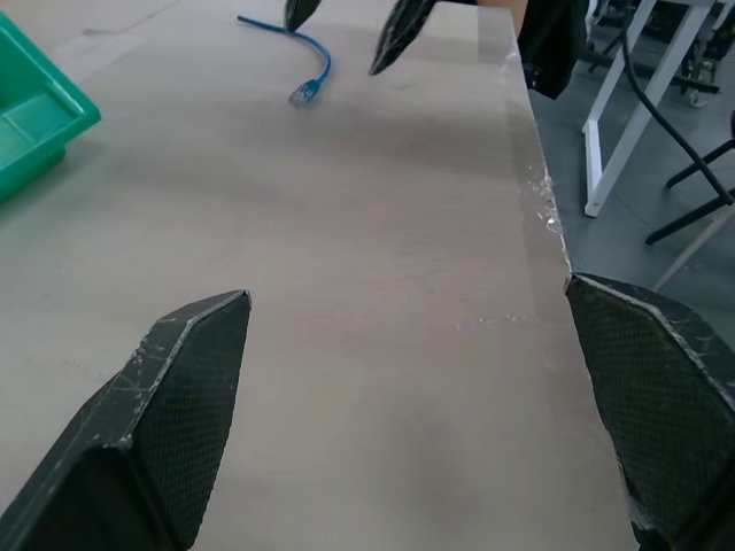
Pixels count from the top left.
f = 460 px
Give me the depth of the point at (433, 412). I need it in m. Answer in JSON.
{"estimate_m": 0.158}

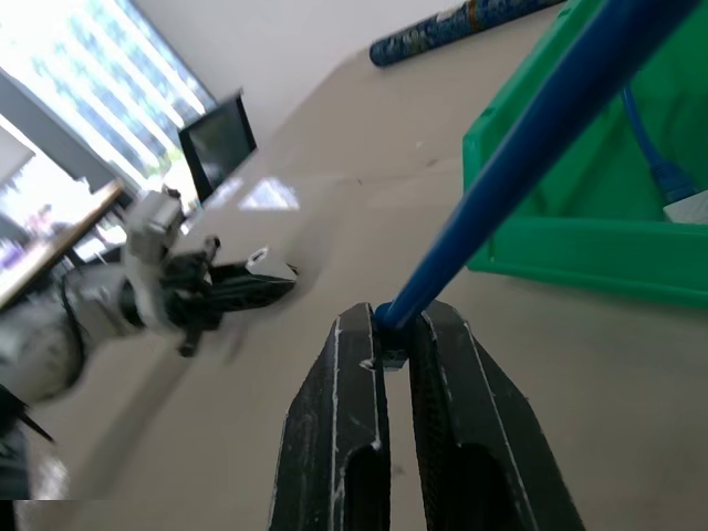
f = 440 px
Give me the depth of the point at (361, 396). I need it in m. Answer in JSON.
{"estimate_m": 0.064}

